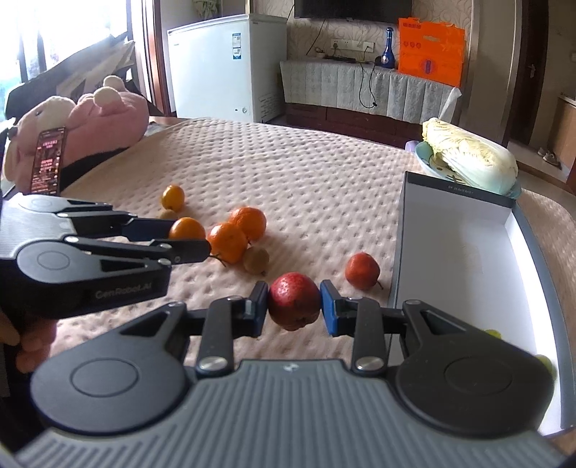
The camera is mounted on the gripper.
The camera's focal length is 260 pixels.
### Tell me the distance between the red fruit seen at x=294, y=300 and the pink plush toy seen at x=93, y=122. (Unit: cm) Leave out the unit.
55.0

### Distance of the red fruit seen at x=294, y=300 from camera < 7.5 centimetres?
No.

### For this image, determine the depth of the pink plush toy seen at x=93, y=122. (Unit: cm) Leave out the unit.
40.9

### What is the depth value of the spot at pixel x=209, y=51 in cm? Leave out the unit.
158.6

